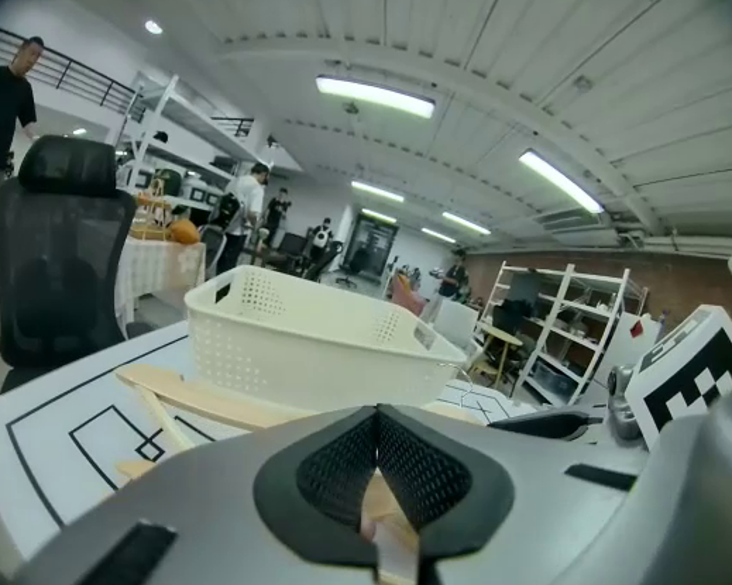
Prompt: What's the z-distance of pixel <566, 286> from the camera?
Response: About 2.42 metres.

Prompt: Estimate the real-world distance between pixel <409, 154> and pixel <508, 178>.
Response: About 1.62 metres.

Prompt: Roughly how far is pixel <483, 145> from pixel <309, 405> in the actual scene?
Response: About 3.27 metres.

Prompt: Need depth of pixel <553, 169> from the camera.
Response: About 1.53 metres.

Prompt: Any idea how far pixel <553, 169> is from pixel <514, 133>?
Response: About 0.63 metres.

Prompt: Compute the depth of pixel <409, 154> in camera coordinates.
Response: About 3.18 metres.

